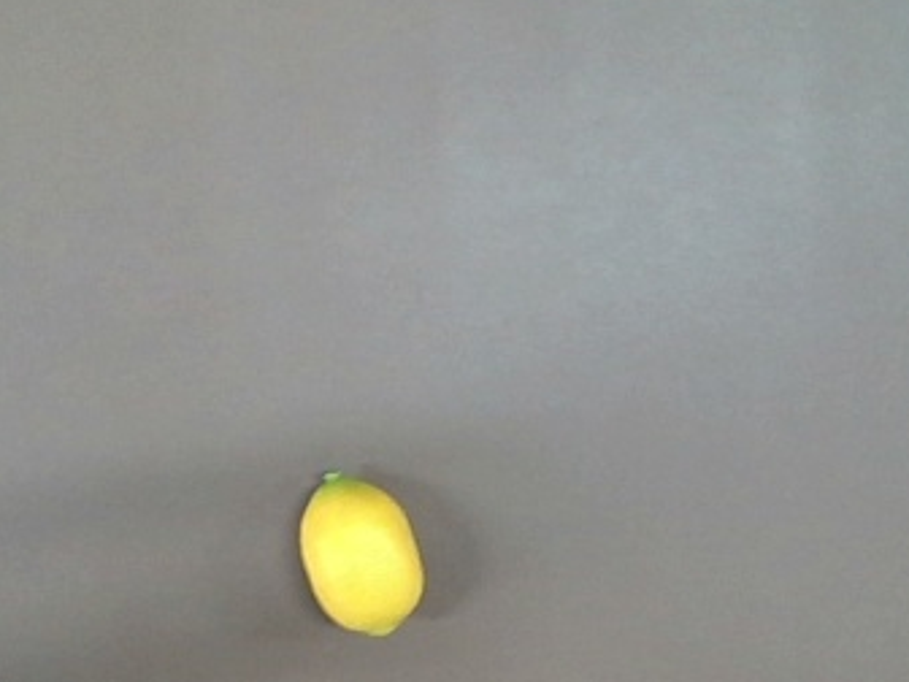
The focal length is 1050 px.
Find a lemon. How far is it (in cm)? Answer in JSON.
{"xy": [361, 545], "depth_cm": 55.1}
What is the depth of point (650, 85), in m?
0.559
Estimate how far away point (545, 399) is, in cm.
59.0
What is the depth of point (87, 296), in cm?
59.7
